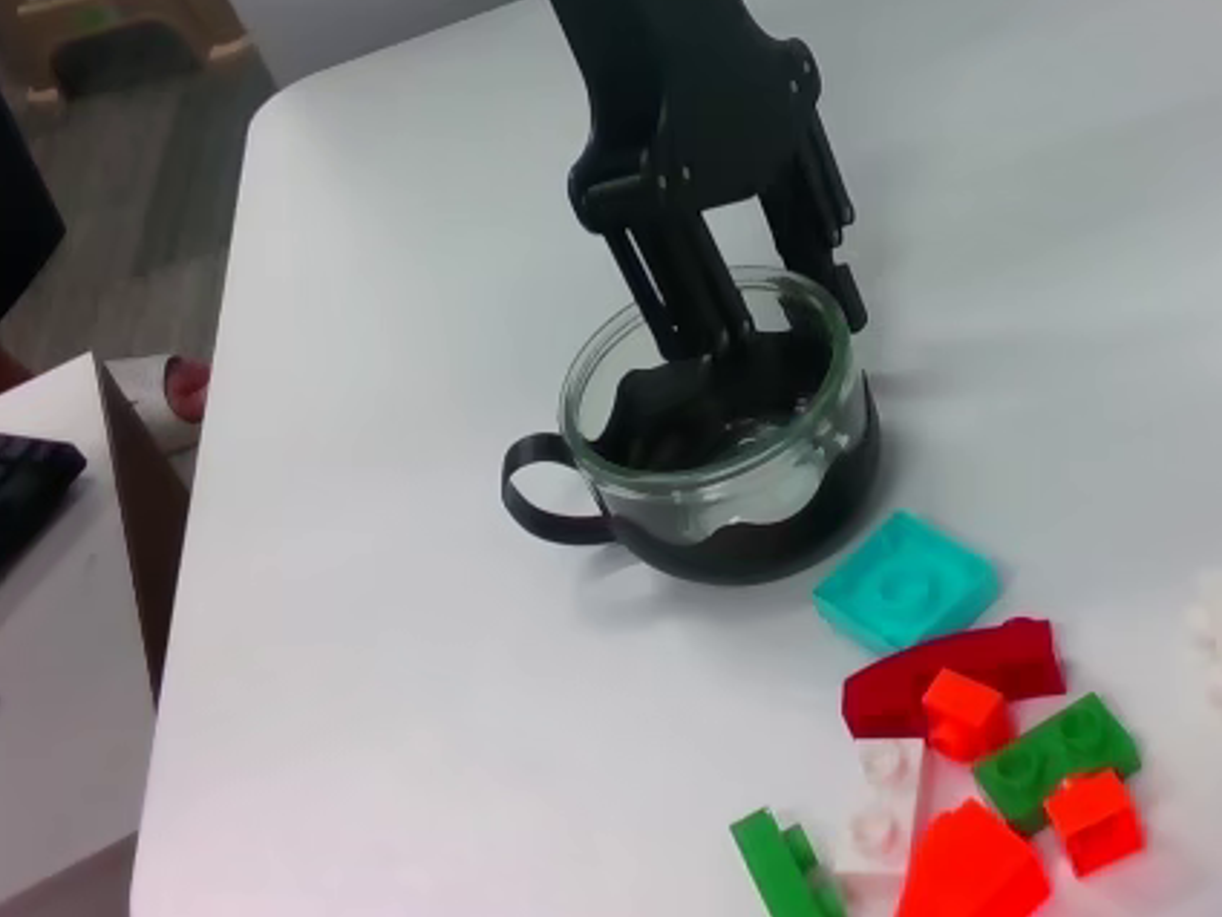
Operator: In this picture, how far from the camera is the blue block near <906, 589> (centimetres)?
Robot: 40.3
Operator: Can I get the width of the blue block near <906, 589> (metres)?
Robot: 0.033
